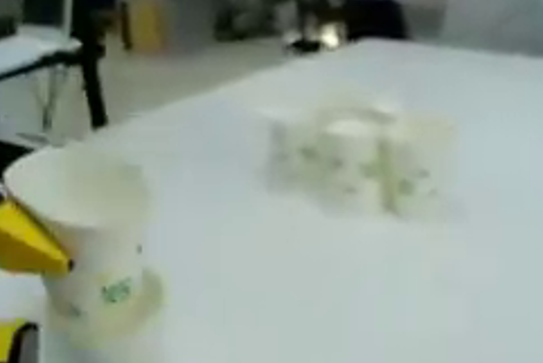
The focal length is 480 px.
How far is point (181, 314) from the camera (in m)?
0.333
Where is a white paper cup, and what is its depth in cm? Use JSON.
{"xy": [417, 143], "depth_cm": 42.0}
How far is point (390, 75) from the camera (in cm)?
97.2
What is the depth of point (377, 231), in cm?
43.3
